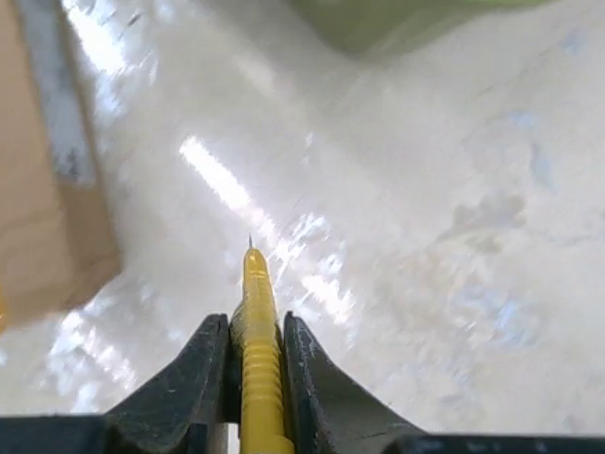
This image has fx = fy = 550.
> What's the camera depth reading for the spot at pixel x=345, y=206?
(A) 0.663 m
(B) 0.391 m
B
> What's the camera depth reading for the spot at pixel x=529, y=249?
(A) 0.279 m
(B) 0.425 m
B
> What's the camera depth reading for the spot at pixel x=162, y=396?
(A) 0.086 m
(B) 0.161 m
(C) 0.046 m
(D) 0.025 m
A
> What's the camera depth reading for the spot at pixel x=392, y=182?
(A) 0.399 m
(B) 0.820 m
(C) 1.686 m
A
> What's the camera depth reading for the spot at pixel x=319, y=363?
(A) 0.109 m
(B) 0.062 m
A
